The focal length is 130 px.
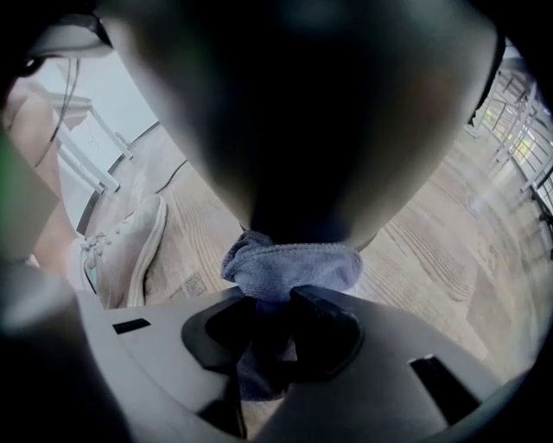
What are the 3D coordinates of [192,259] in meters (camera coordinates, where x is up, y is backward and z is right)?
(-0.058, -0.174, -0.126)

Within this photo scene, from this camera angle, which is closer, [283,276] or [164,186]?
[283,276]

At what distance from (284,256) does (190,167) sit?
0.364 metres

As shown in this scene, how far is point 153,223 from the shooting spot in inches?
7.66

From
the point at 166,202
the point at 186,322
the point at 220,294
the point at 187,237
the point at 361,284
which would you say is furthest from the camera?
the point at 166,202

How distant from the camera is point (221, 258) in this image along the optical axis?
167 mm

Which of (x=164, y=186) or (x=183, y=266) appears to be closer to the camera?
(x=183, y=266)

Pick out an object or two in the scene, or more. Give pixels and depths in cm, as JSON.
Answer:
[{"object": "pinched cloth", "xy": [289, 266], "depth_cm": 8.8}]

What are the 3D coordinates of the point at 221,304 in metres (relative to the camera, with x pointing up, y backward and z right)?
(-0.048, -0.064, -0.031)

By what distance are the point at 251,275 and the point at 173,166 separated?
456 millimetres

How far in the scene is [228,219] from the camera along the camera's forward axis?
198 mm

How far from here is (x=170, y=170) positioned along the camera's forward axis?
0.329 metres

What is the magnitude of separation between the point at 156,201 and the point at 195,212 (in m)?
0.110

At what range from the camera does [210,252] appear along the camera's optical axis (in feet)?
0.574

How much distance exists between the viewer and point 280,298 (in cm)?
8.6

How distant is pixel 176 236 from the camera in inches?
7.91

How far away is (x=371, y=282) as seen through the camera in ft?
0.382

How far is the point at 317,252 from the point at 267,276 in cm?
4.0
